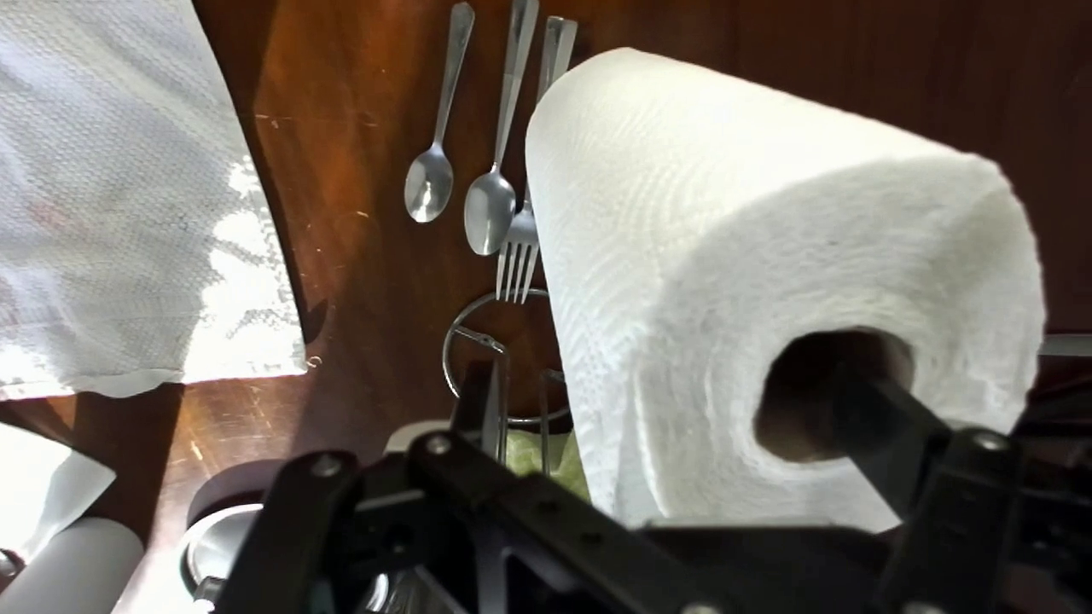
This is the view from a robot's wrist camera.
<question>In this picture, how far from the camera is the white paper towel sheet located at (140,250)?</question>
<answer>417 mm</answer>
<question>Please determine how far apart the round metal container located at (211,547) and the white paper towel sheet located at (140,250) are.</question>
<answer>288 mm</answer>
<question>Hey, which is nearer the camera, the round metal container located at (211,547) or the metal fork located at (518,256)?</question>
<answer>the metal fork</answer>
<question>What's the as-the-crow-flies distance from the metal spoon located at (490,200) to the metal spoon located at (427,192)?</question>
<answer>41 mm</answer>
